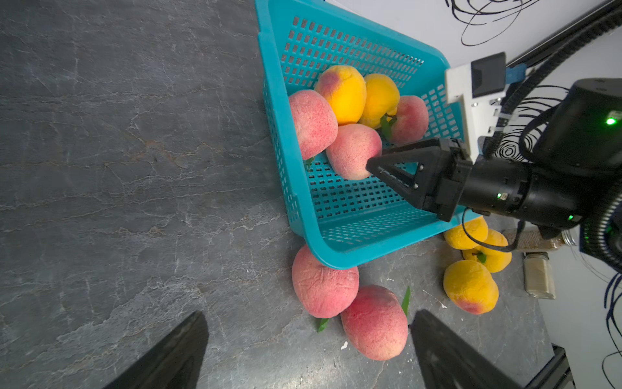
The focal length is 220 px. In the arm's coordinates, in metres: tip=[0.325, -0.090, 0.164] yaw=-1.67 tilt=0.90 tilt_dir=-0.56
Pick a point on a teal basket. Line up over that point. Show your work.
Teal basket: pixel (336, 260)
Going straight down, the gripper lands at: (233, 292)
Offset right in the image: about 0.056 m
Offset up in the image: about 0.027 m
Image right, in the arm's axes = (cos(yaw), sin(yaw)) = (cos(-1.67), sin(-1.67)) = (-0.099, -0.995)
Image up, in the arm's axes = (-sin(yaw), cos(yaw)) = (0.995, -0.099)
Move = offset right * image right + offset up * image up = 0.056 * (-0.099, -0.995) + 0.027 * (0.995, -0.099) = (0.021, -0.058) m
Goal = tip + move = (0.325, -0.090) + (0.021, -0.058) = (0.346, -0.148) m
Length of the move = sqrt(0.021^2 + (-0.058)^2) = 0.062 m
Lined up already (within 0.02 m)? 0.062 >= 0.02, so no
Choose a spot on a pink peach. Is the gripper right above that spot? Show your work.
Pink peach: pixel (352, 151)
Going straight down, the gripper lands at: (233, 292)
Offset right in the image: about 0.117 m
Offset up in the image: about 0.153 m
Image right, in the arm's axes = (cos(yaw), sin(yaw)) = (cos(-1.67), sin(-1.67)) = (-0.099, -0.995)
Image up, in the arm's axes = (-sin(yaw), cos(yaw)) = (0.995, -0.099)
Move = offset right * image right + offset up * image up = 0.117 * (-0.099, -0.995) + 0.153 * (0.995, -0.099) = (0.141, -0.132) m
Goal = tip + move = (0.325, -0.090) + (0.141, -0.132) = (0.466, -0.222) m
Length of the move = sqrt(0.141^2 + (-0.132)^2) = 0.193 m
Lined up (within 0.02 m)? 0.193 >= 0.02, so no
